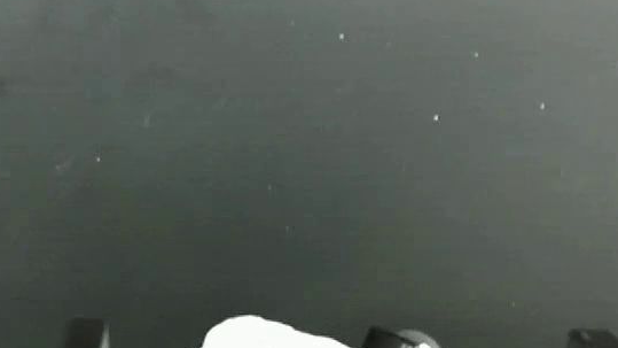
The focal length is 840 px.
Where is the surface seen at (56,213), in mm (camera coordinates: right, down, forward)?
(-119, 18, 384)

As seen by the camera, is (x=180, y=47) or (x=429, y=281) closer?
(x=180, y=47)

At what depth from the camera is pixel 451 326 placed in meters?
0.425

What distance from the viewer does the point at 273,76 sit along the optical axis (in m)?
0.378

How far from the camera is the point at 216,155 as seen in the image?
386 mm

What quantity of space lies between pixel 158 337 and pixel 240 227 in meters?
0.070

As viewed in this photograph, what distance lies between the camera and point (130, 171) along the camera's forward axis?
0.383 metres

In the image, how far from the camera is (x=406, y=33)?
0.380 metres

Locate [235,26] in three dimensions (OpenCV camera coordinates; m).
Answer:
(-0.033, -0.063, 0.370)

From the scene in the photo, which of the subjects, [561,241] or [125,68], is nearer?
[125,68]

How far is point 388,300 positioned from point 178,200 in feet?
0.374

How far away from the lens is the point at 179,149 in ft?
1.255

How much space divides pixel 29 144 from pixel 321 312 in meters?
0.162

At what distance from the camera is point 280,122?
1.263 ft

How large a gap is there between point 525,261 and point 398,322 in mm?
66

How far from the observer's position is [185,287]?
403mm

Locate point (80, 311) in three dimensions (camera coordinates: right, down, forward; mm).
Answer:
(-112, 68, 401)

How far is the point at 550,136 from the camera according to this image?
401 millimetres

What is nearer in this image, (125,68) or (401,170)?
(125,68)

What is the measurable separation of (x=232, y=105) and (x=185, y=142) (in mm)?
27

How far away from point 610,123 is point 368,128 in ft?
0.349
